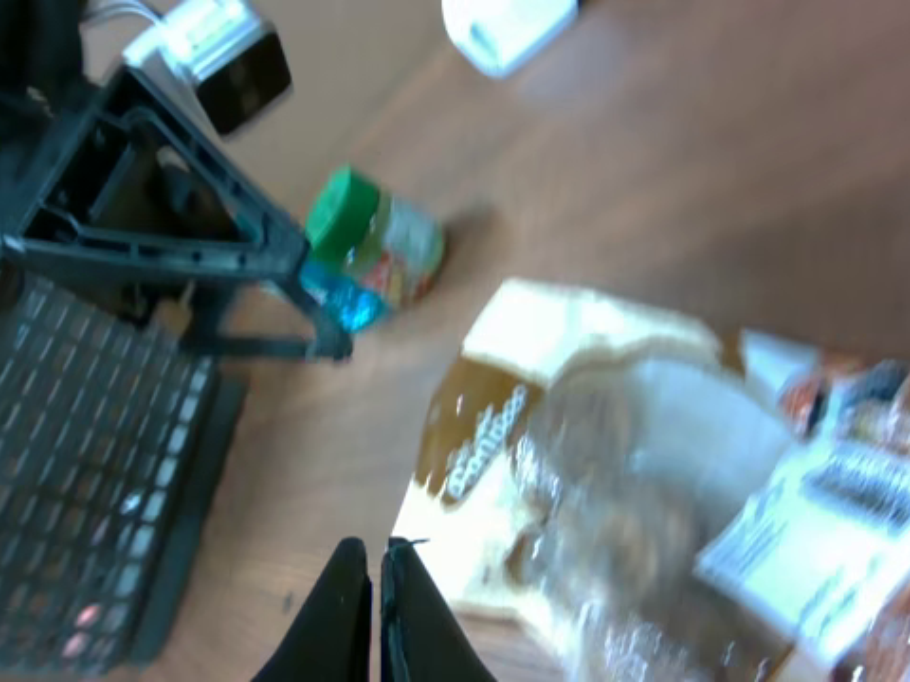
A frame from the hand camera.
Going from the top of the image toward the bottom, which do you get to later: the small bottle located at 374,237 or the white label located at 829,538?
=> The white label
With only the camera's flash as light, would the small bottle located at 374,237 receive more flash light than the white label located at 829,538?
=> No
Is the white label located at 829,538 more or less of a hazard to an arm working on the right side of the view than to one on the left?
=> More
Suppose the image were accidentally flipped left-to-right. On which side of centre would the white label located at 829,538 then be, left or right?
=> Left
